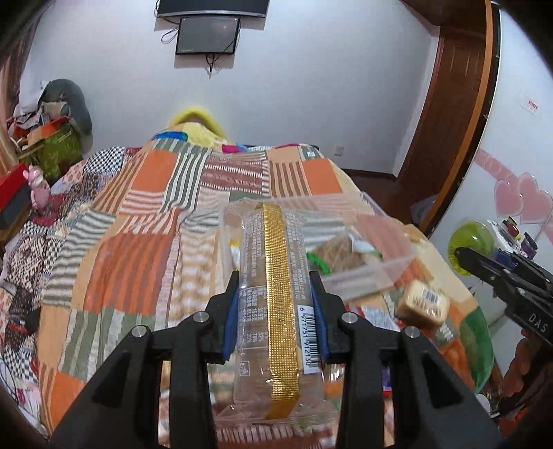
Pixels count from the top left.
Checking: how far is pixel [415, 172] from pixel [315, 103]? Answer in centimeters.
roughly 127.0cm

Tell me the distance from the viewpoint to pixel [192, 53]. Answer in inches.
roughly 37.9in

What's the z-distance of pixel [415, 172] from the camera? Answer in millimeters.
roughly 1833mm

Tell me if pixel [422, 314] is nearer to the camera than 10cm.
no

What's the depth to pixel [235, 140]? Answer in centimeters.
roughly 153.3cm

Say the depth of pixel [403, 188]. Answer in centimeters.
roughly 202.6cm

